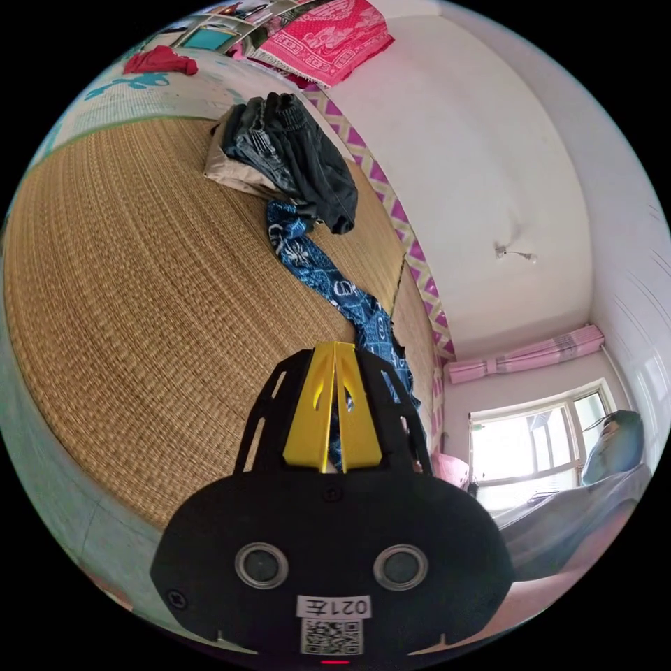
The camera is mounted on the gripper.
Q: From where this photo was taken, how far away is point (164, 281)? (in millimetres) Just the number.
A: 228
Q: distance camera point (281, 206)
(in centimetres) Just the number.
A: 42.8
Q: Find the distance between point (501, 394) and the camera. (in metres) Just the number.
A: 1.802
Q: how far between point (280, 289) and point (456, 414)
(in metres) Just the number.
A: 2.388
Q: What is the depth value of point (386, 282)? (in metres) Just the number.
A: 1.081
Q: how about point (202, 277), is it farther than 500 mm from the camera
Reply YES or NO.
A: NO.
